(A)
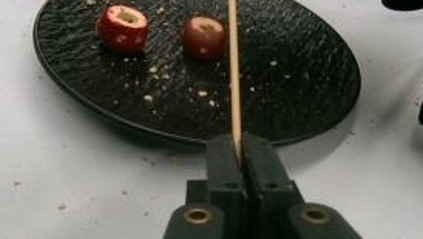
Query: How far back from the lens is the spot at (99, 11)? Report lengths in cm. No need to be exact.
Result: 24 cm
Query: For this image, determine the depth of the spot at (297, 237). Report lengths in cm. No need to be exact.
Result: 6 cm
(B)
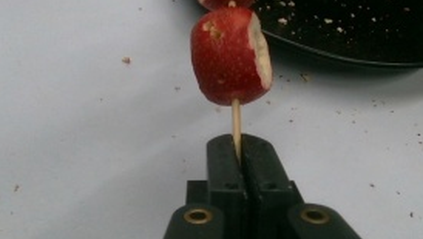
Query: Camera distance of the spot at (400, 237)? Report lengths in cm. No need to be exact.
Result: 13 cm
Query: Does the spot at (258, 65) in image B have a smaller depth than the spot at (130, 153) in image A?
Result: yes
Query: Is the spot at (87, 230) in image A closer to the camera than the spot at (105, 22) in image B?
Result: yes
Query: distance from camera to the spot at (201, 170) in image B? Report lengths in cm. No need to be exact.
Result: 14 cm
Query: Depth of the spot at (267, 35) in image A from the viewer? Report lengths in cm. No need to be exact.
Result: 26 cm
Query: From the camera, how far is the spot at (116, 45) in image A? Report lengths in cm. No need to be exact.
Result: 20 cm
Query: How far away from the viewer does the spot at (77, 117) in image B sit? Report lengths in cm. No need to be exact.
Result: 15 cm
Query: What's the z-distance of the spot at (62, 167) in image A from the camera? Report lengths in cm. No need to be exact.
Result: 15 cm
